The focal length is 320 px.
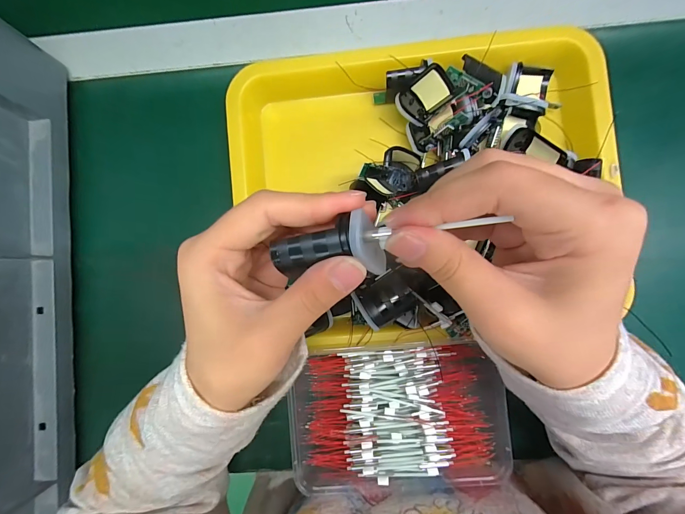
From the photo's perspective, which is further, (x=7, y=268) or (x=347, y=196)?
(x=7, y=268)

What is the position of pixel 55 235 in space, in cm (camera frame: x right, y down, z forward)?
(-26.2, -1.9, 29.5)

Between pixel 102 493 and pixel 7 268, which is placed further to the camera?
pixel 7 268

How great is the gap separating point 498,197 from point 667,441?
0.631 feet

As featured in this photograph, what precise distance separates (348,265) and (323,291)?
0.048ft

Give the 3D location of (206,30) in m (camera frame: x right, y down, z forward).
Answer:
(-0.134, -0.225, 0.319)

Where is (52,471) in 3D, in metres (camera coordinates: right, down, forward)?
(-0.254, 0.188, 0.282)

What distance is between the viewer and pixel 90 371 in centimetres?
31.9

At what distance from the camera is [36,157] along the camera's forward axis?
0.962 feet

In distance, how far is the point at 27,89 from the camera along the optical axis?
0.908ft

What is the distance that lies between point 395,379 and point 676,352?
33.0 centimetres

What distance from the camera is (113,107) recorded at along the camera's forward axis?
327 mm

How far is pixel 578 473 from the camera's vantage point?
0.24 metres

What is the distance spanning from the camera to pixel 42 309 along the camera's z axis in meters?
0.29

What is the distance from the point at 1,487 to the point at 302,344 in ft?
0.89

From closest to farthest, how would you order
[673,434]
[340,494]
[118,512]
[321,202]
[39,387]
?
[321,202]
[673,434]
[118,512]
[340,494]
[39,387]

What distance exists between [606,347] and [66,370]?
404mm

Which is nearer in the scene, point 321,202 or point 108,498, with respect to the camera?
point 321,202

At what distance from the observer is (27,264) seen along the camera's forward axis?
0.29 m

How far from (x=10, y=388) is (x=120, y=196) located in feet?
0.63

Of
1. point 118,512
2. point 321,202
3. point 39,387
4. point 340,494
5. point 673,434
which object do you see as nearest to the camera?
point 321,202

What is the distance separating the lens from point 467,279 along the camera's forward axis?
4.61 inches

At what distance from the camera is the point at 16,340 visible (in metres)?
0.27
